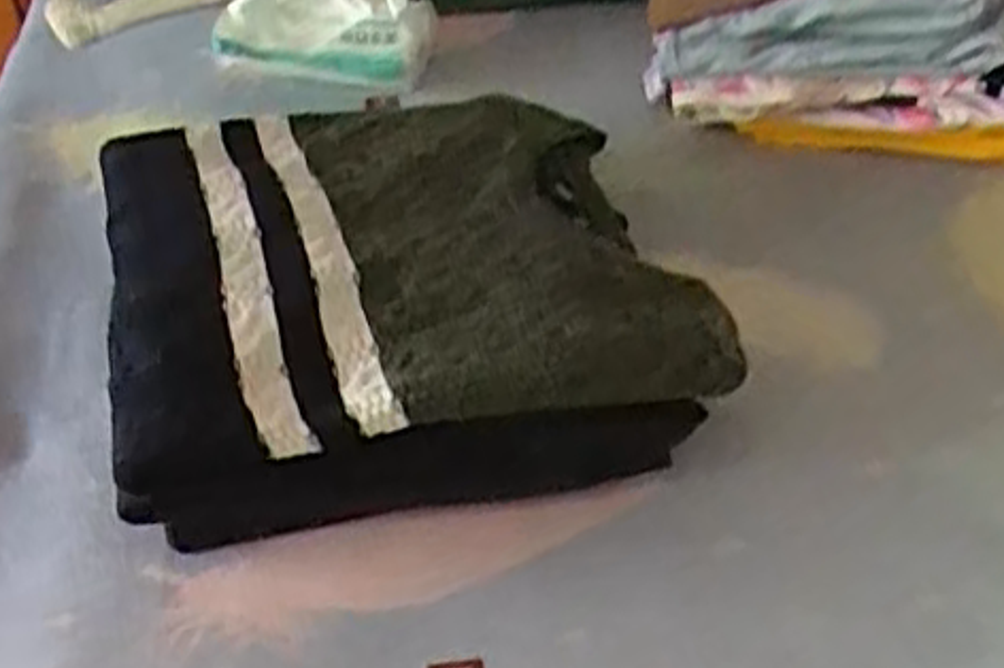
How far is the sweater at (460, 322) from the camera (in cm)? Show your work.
Opposite edges: (110, 392), (733, 314)
Real size ≈ 40.0 cm
Size in pixels = sqrt((733 - 110)^2 + (392 - 314)^2) = 628 px
Focal length ≈ 1240 px
Depth = focal length * real size / size in pixels = 1240 * 40.0 / 628 = 79.0 cm
